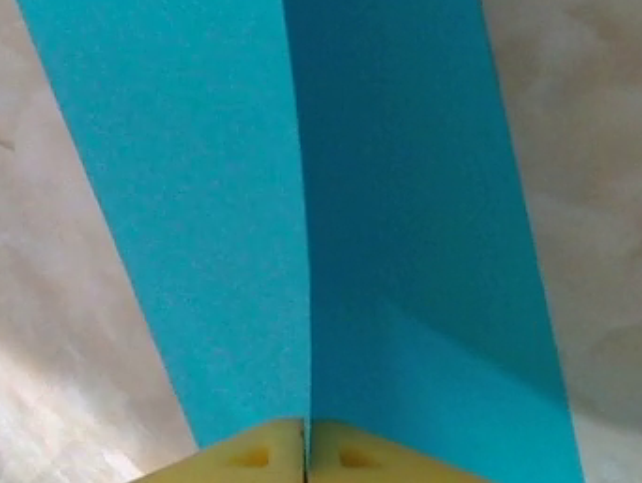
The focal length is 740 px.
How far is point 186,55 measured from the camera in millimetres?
110

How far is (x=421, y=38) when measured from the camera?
8.2cm

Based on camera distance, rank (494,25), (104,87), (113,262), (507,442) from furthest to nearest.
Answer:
(113,262), (104,87), (507,442), (494,25)

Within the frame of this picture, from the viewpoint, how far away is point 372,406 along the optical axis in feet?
0.34

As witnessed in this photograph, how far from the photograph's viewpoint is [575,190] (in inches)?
3.20

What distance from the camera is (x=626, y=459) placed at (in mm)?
96

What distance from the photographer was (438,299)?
9.6cm

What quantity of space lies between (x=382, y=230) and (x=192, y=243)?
0.06 metres

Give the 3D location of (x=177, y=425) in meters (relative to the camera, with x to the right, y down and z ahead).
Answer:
(-0.036, 0.046, 0.189)

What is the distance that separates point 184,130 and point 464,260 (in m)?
0.05

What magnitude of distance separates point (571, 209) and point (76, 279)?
138 mm

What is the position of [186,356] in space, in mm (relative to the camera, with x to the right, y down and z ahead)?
(-30, 25, 164)

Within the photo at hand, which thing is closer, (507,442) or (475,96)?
(475,96)

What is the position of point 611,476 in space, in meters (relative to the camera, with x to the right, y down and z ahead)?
(0.038, 0.030, 0.099)

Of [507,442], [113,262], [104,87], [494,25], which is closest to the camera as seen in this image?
[494,25]

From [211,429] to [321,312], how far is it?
0.262 ft

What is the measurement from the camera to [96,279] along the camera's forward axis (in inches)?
7.01

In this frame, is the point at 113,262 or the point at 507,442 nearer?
the point at 507,442

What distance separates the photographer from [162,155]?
0.427 feet

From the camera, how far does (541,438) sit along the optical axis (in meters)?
0.10

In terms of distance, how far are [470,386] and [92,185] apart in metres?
0.09

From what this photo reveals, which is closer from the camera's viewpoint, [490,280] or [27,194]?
[490,280]

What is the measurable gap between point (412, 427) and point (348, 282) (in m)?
0.02
